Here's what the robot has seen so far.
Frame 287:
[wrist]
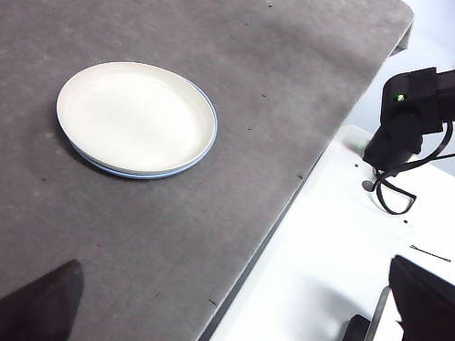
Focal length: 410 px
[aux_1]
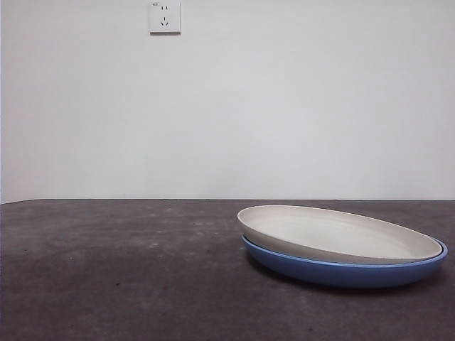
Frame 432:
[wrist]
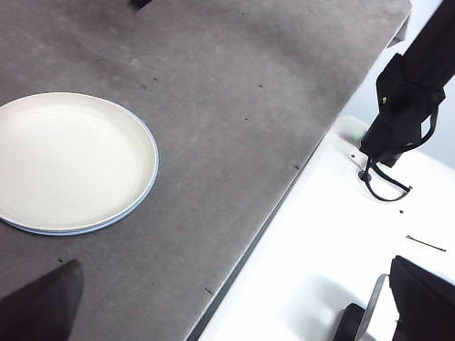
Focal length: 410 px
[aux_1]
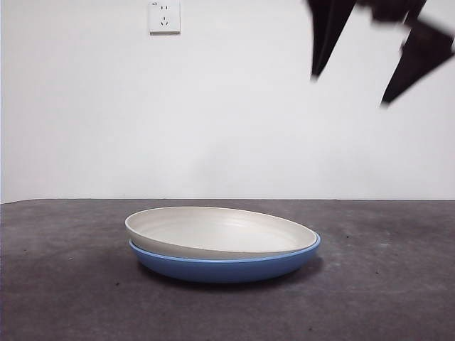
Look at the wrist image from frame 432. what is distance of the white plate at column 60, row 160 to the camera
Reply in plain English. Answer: Roughly 50.8 cm from the viewpoint.
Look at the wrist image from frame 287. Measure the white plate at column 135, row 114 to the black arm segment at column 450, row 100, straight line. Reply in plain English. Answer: That's roughly 40.5 cm.
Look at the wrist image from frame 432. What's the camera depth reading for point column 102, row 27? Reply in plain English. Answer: About 66.7 cm.
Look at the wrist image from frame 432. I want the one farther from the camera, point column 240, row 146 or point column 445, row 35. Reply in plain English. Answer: The more distant is point column 240, row 146.
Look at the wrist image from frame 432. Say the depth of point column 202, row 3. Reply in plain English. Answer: I'd estimate 76.3 cm.
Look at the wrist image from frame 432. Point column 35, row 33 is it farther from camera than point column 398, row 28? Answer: Nope.
